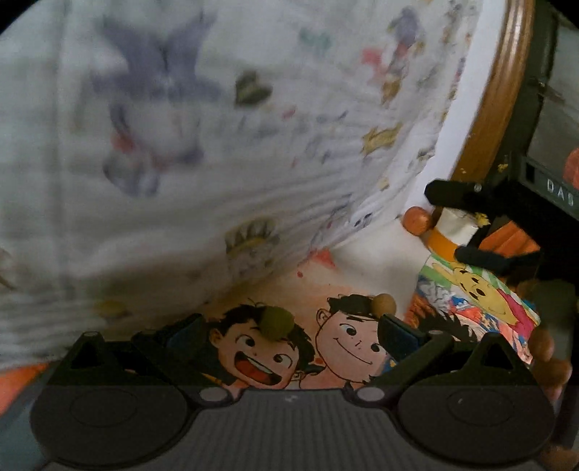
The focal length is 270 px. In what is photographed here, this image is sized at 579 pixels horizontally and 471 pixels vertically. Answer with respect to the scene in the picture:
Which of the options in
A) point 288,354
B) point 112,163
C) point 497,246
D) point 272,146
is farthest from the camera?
point 497,246

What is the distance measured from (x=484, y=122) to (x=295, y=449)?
0.674 metres

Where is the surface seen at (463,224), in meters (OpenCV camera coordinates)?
(0.332, -0.053, 0.444)

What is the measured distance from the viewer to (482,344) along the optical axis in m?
0.075

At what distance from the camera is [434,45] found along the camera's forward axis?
0.565ft

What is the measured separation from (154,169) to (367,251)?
0.349m

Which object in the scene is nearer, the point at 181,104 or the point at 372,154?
the point at 181,104

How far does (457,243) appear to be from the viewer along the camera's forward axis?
0.463m

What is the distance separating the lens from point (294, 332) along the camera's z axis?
0.218 m

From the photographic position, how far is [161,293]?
4.58 inches

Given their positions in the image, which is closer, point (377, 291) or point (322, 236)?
point (322, 236)

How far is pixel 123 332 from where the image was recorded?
0.379 ft

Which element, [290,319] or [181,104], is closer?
[181,104]

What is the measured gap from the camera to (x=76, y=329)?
90mm

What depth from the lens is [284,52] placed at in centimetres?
8.9

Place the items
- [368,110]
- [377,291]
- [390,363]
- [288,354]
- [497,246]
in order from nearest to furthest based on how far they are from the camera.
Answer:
1. [368,110]
2. [288,354]
3. [390,363]
4. [377,291]
5. [497,246]

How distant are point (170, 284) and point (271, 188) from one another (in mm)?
70

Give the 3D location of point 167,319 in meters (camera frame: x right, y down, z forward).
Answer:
(-0.069, 0.037, 0.133)

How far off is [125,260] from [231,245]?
5.5 centimetres

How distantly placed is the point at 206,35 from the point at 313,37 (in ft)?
0.173

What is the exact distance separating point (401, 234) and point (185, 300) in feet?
1.580

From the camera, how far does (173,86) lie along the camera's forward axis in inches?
2.74

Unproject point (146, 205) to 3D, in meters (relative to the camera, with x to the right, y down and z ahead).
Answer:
(-0.054, -0.017, 0.089)
